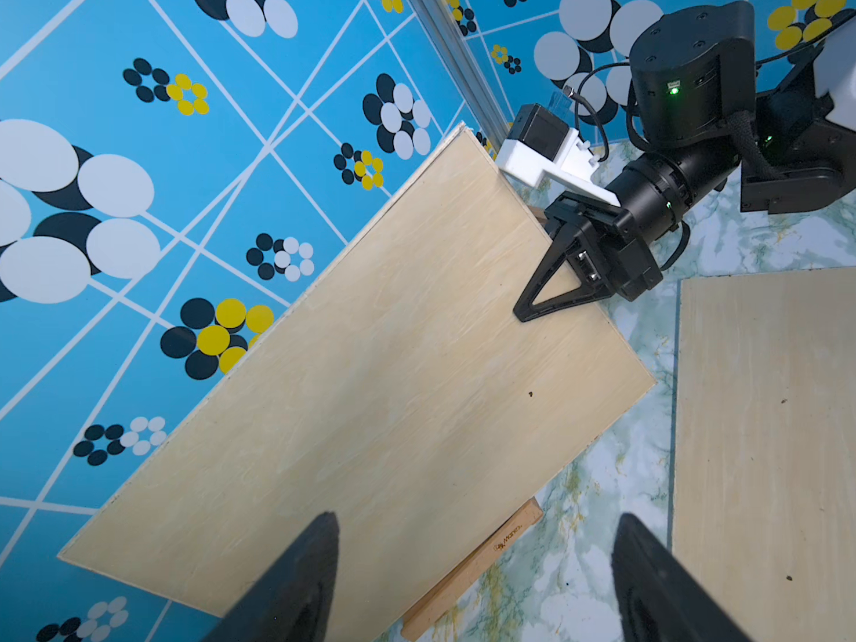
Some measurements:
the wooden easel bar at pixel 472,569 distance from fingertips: 16 in
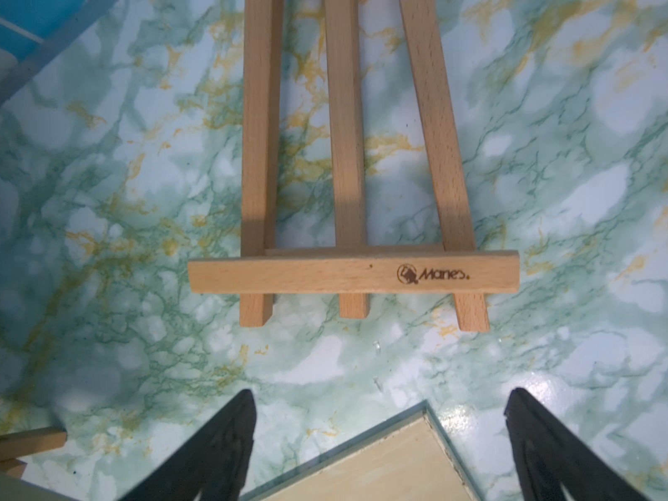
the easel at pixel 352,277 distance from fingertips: 3 in
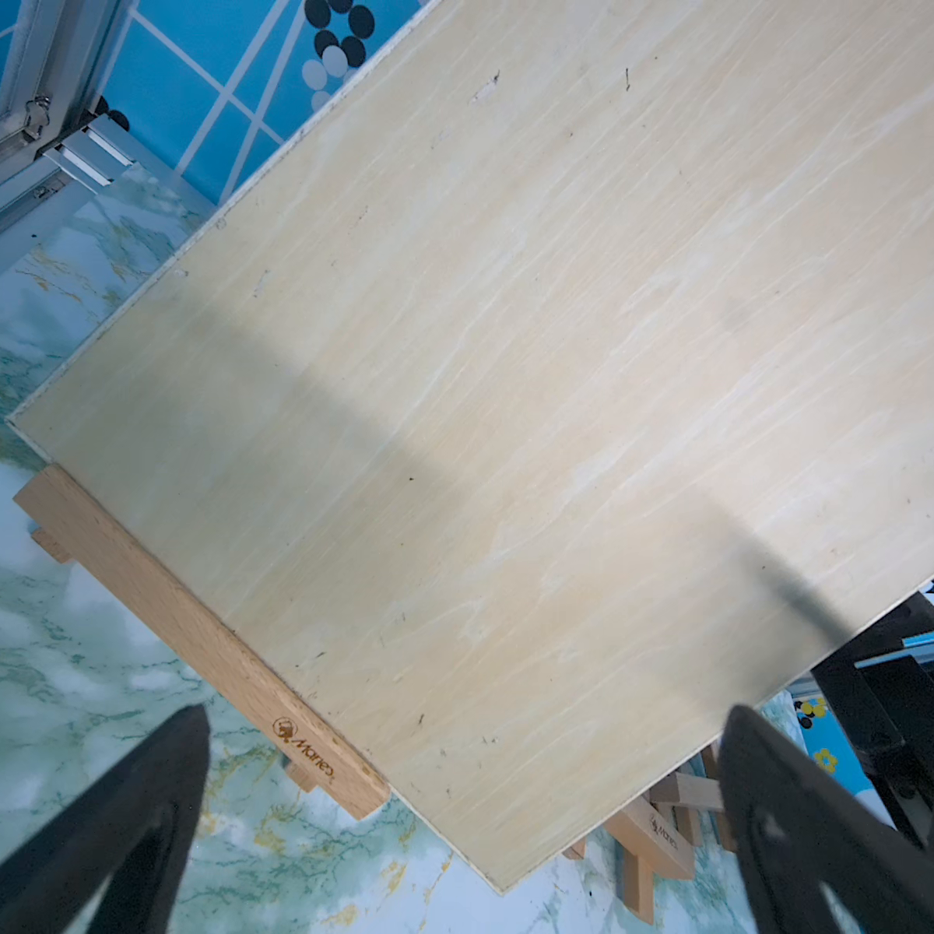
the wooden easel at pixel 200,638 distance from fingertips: 6 in
